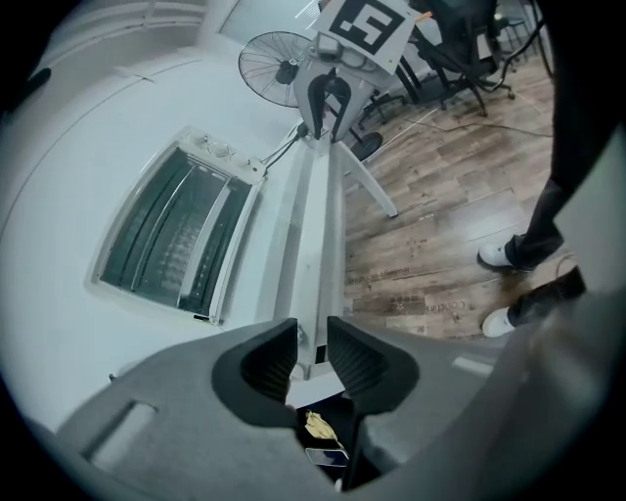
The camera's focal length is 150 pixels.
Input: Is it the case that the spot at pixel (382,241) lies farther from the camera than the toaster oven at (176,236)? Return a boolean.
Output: True
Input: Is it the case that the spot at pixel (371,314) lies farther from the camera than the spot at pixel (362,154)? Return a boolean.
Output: False
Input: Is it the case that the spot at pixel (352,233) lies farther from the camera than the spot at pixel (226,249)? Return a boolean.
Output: True
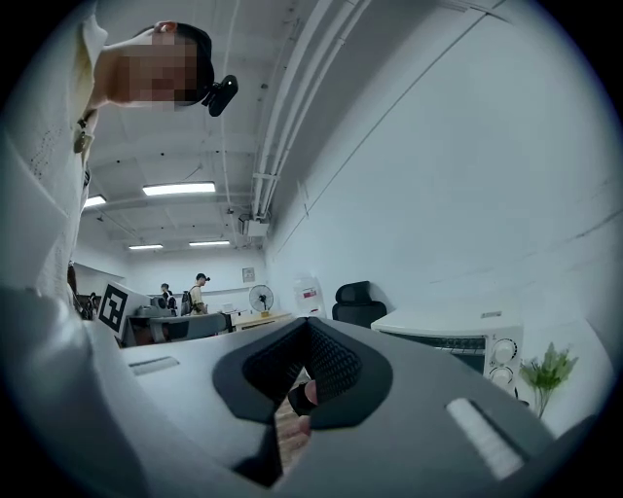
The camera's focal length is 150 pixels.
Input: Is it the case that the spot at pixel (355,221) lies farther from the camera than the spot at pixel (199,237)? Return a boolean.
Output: False
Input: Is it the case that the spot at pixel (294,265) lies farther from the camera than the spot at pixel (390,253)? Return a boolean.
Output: True
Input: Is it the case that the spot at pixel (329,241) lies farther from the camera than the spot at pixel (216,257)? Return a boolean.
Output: False
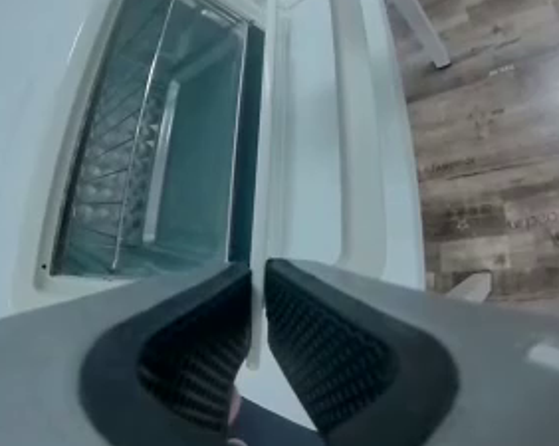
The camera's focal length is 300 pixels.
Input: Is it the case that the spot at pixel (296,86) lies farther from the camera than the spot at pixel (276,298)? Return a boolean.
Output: True
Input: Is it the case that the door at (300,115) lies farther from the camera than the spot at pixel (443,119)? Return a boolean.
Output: False
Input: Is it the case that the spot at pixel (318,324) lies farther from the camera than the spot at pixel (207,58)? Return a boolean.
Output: False
